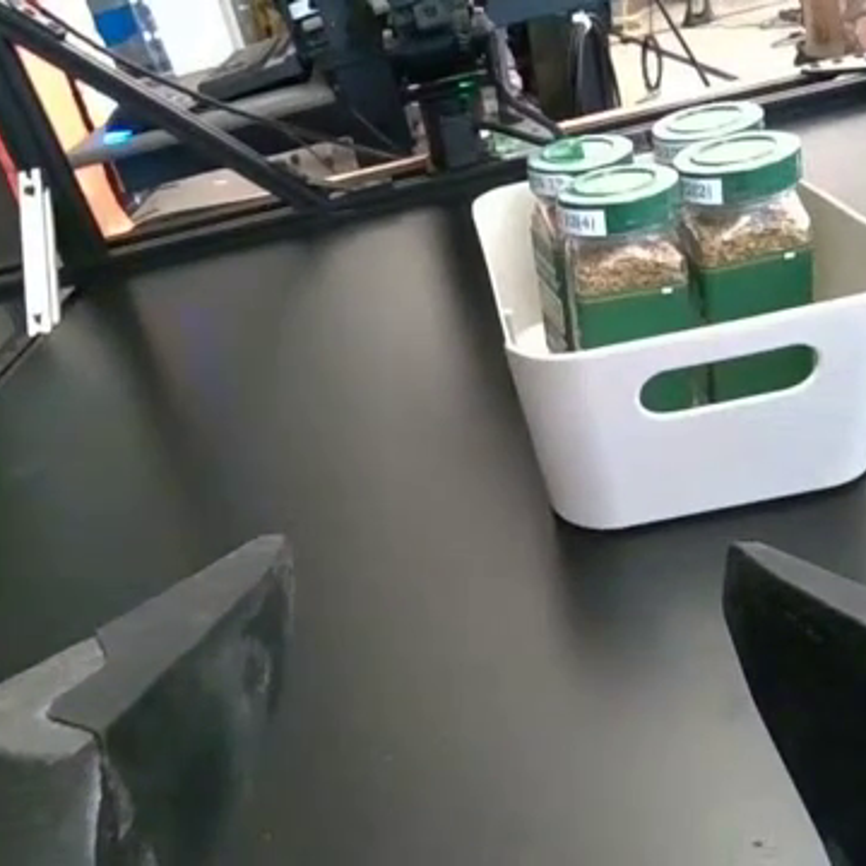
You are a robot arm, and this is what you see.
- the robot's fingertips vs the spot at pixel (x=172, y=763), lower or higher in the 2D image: higher
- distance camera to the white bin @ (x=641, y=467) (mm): 281
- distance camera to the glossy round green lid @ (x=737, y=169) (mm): 273
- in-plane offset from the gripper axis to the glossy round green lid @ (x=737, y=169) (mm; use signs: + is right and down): [94, -48]
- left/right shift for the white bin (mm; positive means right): 63
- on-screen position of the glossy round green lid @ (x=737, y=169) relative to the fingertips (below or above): above
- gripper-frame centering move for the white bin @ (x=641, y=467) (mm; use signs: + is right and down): [63, 54]
